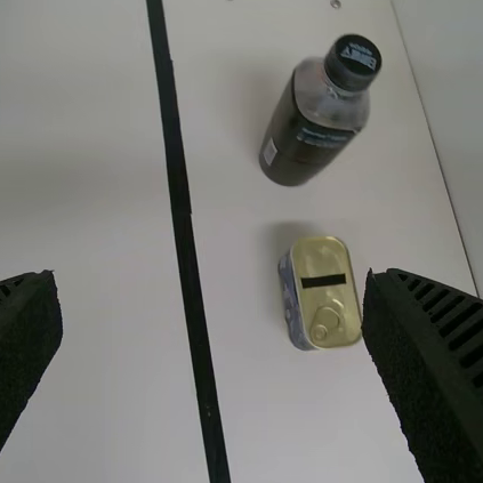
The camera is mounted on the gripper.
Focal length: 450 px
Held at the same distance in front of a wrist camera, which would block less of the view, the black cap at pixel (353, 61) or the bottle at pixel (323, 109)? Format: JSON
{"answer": "the black cap"}
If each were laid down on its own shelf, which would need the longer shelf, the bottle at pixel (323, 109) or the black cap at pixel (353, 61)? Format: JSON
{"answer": "the bottle"}
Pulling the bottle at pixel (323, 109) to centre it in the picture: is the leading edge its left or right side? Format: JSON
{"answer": "left"}
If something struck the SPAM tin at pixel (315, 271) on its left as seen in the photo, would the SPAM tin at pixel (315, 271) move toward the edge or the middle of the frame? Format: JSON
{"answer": "the edge"}
